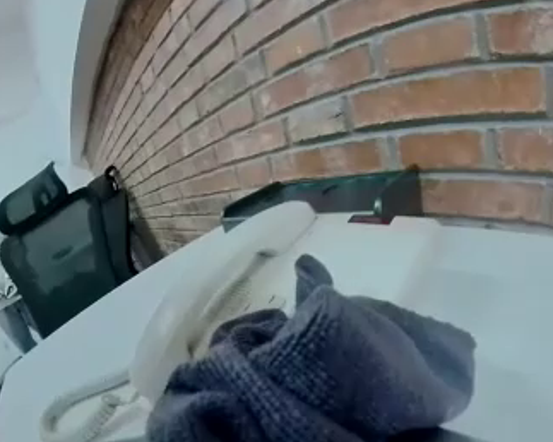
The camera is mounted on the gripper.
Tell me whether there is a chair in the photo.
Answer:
Yes, there is a dark chair at the left.
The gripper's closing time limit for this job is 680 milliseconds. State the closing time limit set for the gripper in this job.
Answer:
The gripper's closing time limit is 680 milliseconds.
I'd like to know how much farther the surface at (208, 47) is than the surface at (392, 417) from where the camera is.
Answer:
I'd say 44.2 centimeters.
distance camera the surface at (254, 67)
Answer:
Around 43.8 centimeters.
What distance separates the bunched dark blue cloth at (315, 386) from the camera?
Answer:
Roughly 6.0 centimeters.
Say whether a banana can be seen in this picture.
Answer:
No, there is no banana in the picture.
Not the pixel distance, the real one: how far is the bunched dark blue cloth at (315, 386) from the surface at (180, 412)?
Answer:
Approximately 3.8 centimeters.
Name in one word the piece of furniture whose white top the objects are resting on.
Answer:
Desk
